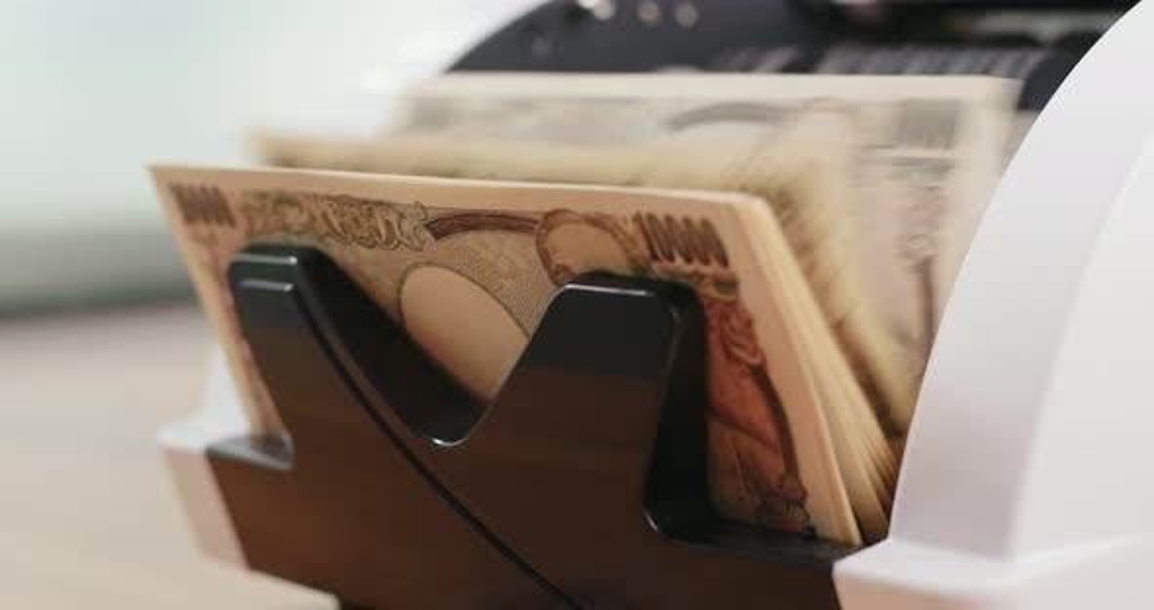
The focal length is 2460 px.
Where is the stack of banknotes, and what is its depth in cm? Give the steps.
Pixel: (675, 204)
Edges: (159, 186), (951, 280)
Size in pixels = sqrt((951 - 159)^2 + (280 - 186)^2) = 798 px
True size ≈ 16.3 cm
Depth = focal length * true size / size in pixels = 2460 * 16.3 / 798 = 50.2 cm
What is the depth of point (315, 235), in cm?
55.7
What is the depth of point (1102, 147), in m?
0.461
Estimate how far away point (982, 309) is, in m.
0.459
